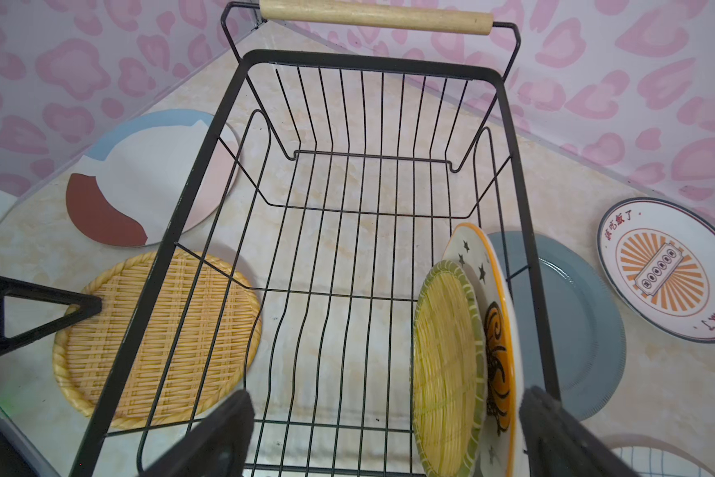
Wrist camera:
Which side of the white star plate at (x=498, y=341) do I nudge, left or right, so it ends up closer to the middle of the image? Right.
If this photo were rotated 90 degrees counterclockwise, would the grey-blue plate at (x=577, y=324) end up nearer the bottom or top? Top.
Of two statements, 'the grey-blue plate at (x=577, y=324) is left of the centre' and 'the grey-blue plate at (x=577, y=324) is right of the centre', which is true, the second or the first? The second.
